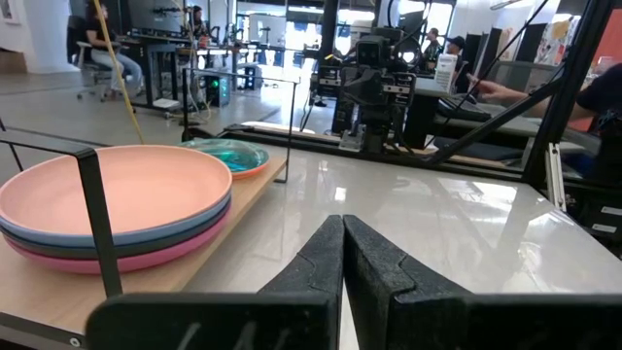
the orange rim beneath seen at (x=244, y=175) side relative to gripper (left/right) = Left.
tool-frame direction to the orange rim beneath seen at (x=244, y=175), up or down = Down.
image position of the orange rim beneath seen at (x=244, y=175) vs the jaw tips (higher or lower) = Higher.
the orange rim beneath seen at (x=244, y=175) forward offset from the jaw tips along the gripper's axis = 34.1 centimeters.
